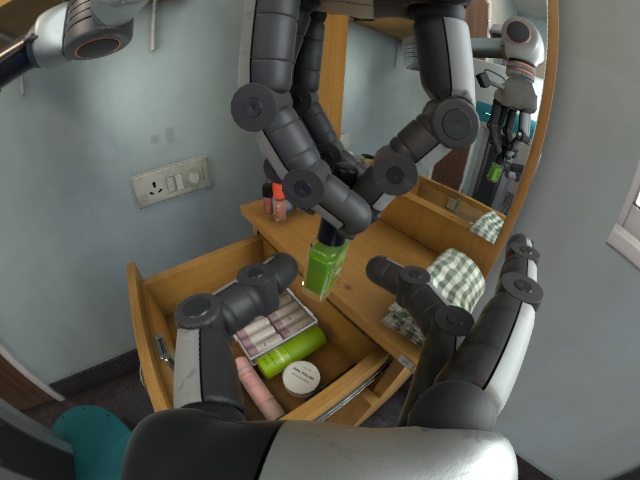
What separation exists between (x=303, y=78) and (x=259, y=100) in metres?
0.05

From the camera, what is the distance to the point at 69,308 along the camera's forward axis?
16.93 inches

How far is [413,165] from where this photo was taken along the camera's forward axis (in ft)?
0.30

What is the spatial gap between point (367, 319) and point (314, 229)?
0.576ft

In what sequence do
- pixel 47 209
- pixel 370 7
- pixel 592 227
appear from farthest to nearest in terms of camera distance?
pixel 47 209 > pixel 592 227 > pixel 370 7

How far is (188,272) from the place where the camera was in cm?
34.7

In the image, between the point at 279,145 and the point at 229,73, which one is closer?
the point at 279,145

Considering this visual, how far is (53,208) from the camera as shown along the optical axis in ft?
1.07

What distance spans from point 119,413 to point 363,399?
94.1 cm

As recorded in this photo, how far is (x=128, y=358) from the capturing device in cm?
63.6

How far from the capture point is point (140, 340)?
0.21 m

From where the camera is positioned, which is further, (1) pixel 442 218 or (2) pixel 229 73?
(2) pixel 229 73

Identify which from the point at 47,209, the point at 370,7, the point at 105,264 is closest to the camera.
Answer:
the point at 370,7

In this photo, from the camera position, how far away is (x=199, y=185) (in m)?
0.59

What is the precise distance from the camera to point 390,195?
0.332 ft

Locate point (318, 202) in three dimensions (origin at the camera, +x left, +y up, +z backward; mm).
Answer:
(1, 14, -86)

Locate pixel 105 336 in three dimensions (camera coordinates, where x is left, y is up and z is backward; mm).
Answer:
(737, -332, -552)

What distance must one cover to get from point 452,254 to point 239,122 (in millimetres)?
258

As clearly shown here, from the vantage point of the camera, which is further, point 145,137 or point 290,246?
point 145,137

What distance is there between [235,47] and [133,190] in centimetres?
44.4

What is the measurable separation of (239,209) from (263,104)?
0.69 meters

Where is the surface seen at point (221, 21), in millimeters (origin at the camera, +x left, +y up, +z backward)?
(242, 537, -386)

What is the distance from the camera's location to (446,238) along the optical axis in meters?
0.31
